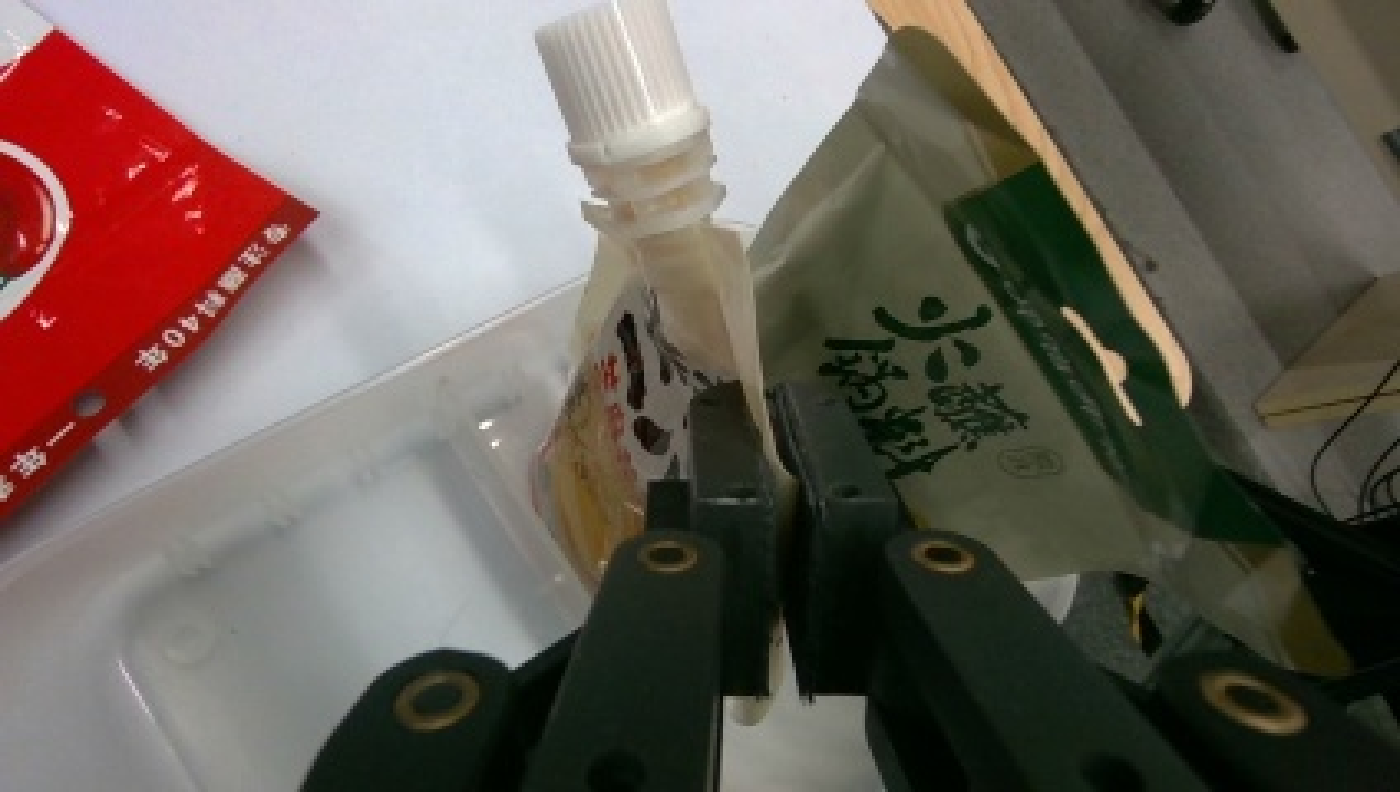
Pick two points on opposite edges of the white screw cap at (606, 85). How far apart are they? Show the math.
Real span: about 1.6 cm
Opposite edges: (561, 102), (681, 57)
Span in pixels = sqrt((681 - 561)^2 + (102 - 57)^2) = 128 px
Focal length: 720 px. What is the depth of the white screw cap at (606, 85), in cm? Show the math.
Distance from the camera = focal length * real span / span in pixels = 720 * 1.6 / 128 = 9.0 cm
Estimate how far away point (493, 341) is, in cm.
24.2
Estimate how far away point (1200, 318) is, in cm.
129.3
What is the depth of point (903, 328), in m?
0.172
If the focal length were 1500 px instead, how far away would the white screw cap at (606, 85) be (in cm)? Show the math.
Distance from the camera = focal length * real span / span in pixels = 1500 * 1.6 / 128 = 18.8 cm
